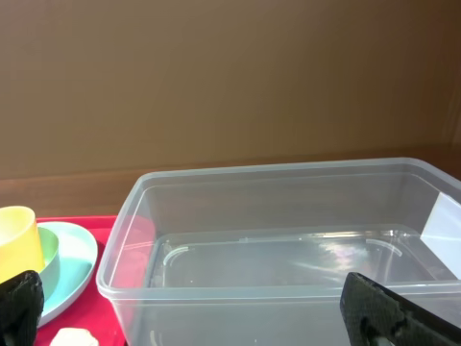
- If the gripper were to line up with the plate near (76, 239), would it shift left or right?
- left
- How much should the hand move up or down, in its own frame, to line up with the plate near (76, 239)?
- 173 mm down
